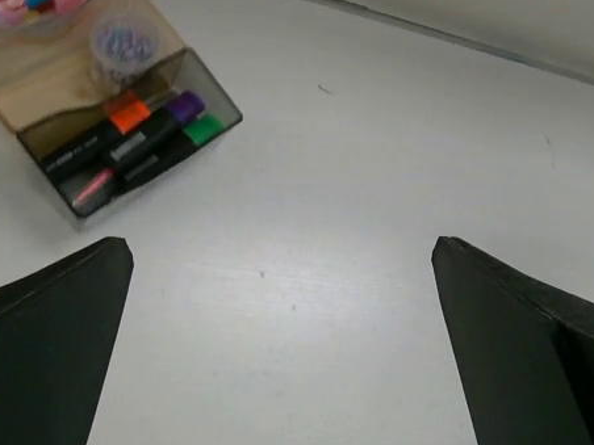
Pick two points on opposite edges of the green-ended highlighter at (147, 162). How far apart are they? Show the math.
Physical size ≈ 14.4 cm
Endpoints: (72, 203), (221, 124)
Size in the image = sqrt((221 - 72)^2 + (203 - 124)^2) = 169 px
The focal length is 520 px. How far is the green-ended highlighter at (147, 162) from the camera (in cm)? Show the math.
Distance = focal length * physical size / size in the image = 520 * 14.4 / 169 = 44.3 cm
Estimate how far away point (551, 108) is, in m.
0.699
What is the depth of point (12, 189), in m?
0.415
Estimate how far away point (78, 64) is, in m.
0.470
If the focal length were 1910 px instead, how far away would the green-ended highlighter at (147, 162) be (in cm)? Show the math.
Distance = focal length * physical size / size in the image = 1910 * 14.4 / 169 = 162.7 cm
